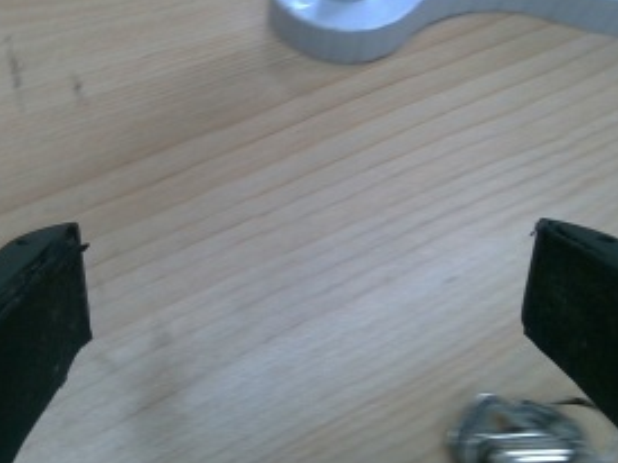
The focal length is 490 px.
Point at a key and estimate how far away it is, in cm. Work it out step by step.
Position in the image: (520, 448)
Opposite edges: (448, 438), (587, 438)
Apparent span = 587 − 448 = 139 px
Physical span ≈ 3.4 cm
Depth = focal length × physical span / apparent span = 490 × 3.4 / 139 = 12.0 cm
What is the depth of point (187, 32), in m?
0.193
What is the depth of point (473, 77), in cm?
18.0
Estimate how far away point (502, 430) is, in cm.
12.0
